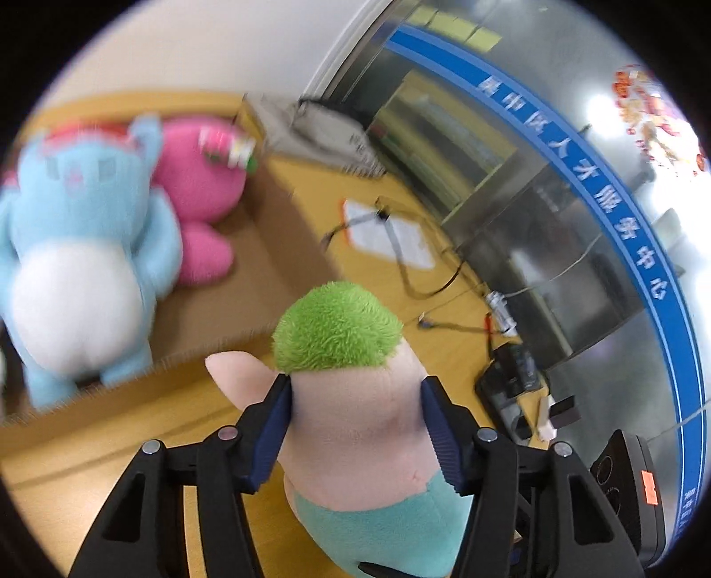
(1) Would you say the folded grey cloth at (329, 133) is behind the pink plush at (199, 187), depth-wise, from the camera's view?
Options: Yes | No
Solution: Yes
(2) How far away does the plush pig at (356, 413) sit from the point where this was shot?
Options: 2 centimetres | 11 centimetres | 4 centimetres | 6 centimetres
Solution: 11 centimetres
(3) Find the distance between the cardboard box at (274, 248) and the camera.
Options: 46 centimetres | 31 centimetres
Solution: 31 centimetres
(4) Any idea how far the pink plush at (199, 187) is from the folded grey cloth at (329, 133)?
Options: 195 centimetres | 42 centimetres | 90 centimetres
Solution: 42 centimetres
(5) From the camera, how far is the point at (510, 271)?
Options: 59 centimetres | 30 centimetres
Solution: 59 centimetres
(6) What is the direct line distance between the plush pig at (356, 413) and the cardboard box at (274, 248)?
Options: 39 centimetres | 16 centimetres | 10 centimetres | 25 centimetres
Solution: 25 centimetres
